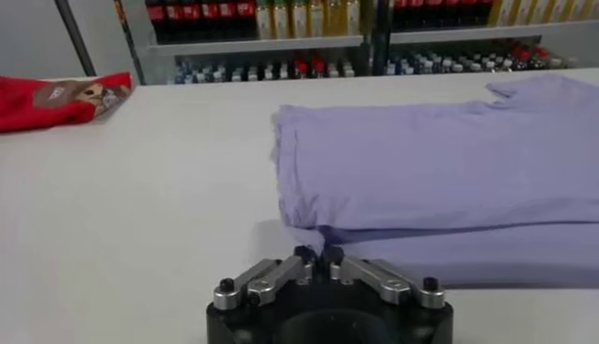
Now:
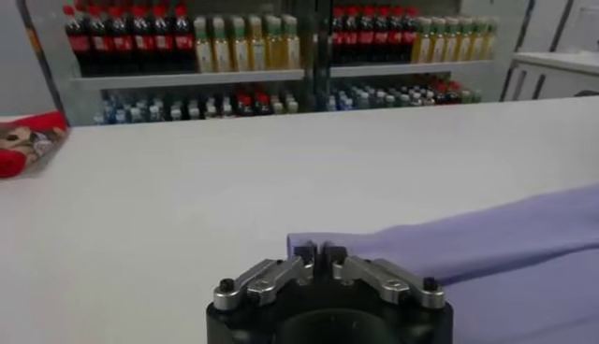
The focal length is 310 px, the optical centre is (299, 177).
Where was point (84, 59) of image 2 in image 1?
[160, 27]
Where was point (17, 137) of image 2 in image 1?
[92, 92]
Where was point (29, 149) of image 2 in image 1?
[99, 101]
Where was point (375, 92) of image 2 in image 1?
[442, 60]
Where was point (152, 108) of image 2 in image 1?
[215, 74]
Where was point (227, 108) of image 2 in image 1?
[284, 75]
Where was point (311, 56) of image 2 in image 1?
[370, 22]
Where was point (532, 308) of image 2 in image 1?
[496, 268]
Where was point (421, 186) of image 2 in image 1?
[431, 151]
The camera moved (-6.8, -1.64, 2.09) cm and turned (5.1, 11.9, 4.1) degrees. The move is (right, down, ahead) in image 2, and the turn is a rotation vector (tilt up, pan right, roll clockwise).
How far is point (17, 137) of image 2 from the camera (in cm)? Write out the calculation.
Same point in image 1: (92, 92)
Lens distortion: small
Without the rotation = (92, 92) rotated by (-5.1, -11.9, -4.1) degrees = (-18, 128)
Parallax in x = -18 - 17 = -35 px
Pixels from centre = -18 - 299 = -317 px
Depth = (focal length * move right - pixels from centre * move ahead) / parallax = (310 * (-6.8) - (-317) * 2.09) / (-35) = (-2108 - (-662.53)) / (-35) = -1445.47 / (-35) = 41.3 cm
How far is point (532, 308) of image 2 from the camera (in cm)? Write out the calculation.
Same point in image 1: (496, 268)
Lens distortion: small
Without the rotation = (496, 268) rotated by (-5.1, -11.9, -4.1) degrees = (425, 277)
Parallax in x = 425 - 532 = -107 px
Pixels from centre = 425 - 299 = 126 px
Depth = (focal length * move right - pixels from centre * move ahead) / parallax = (310 * (-6.8) - 126 * 2.09) / (-107) = (-2108 - 263.34) / (-107) = -2371.34 / (-107) = 22.2 cm
